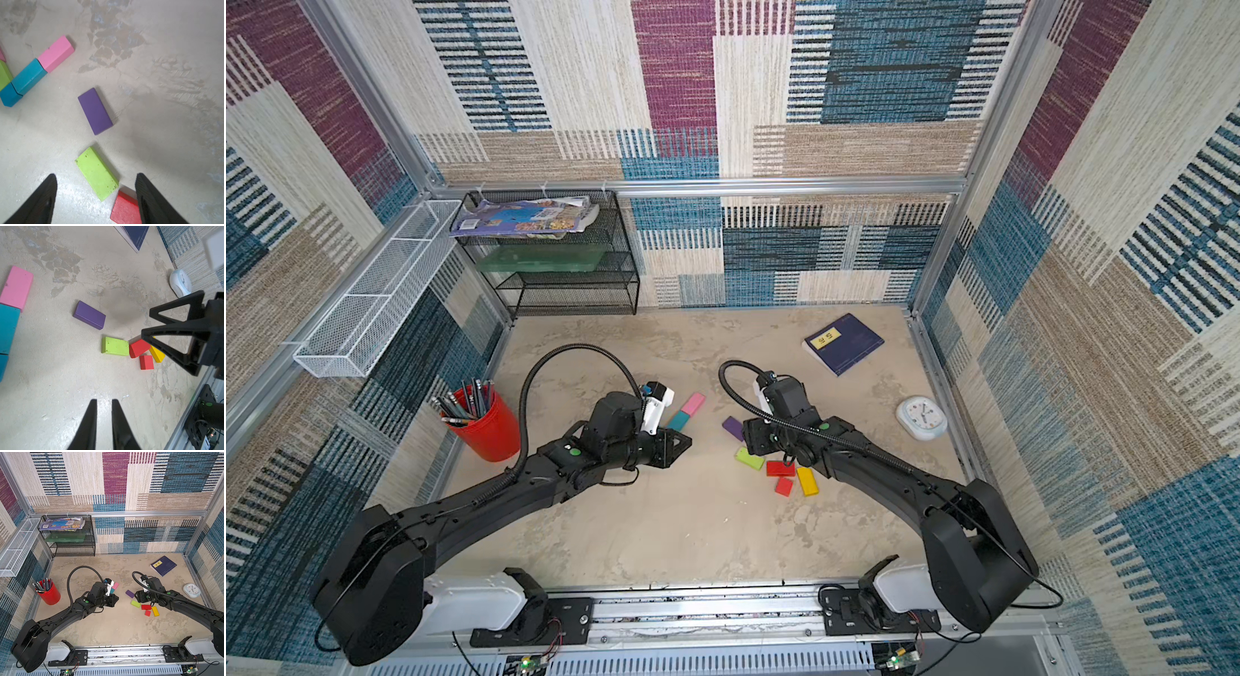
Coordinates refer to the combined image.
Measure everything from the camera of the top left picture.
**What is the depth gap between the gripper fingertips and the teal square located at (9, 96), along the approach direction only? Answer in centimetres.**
14.5 centimetres

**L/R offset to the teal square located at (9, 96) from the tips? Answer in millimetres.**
153 millimetres to the left

